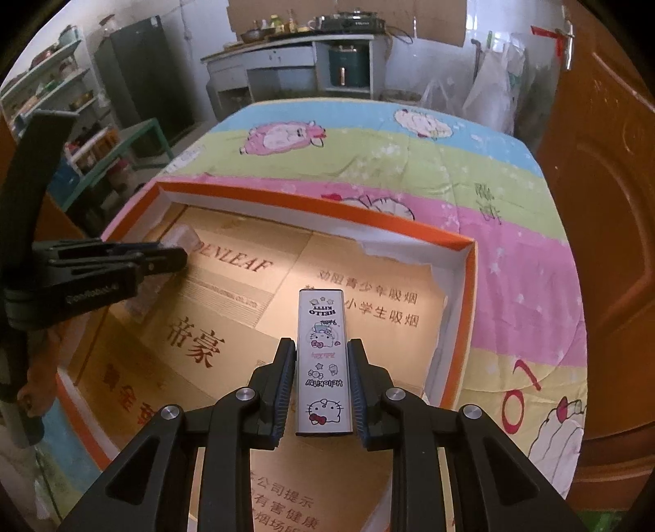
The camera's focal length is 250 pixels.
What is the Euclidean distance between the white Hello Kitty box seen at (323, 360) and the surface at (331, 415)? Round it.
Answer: 0.03 m.
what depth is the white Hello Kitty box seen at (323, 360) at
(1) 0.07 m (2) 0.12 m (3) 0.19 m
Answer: 2
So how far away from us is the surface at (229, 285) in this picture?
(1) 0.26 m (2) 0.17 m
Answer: 2
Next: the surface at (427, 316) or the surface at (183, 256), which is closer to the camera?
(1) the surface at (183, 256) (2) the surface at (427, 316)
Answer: 2
